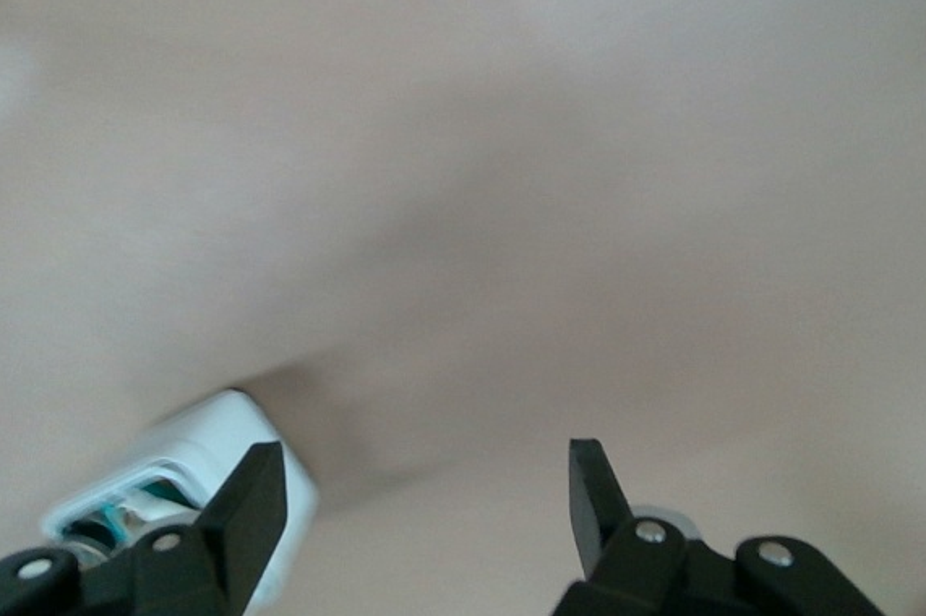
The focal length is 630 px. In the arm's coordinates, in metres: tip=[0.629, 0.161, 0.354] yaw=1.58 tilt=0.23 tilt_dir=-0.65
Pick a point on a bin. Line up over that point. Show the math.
Bin: pixel (190, 464)
Spot straight below the gripper: (514, 175)
Gap right in the image ≈ -0.240 m
Gap up in the image ≈ -0.208 m
Image right, in the arm's axes = (cos(yaw), sin(yaw)) = (cos(1.58), sin(1.58)) = (-0.009, 1.000)
Image up, in the arm's axes = (-sin(yaw), cos(yaw)) = (-1.000, -0.009)
Move = gap right · image right + gap up · image up = -0.240 · (-0.009, 1.000) + (-0.208) · (-1.000, -0.009) = (0.210, -0.238) m
Goal = tip + move = (0.629, 0.161) + (0.210, -0.238) = (0.839, -0.077) m
Length of the move = √(0.210² + (-0.238)²) = 0.317 m
Lined up before the move (within 0.02 m)? 0.317 ≥ 0.02, so no
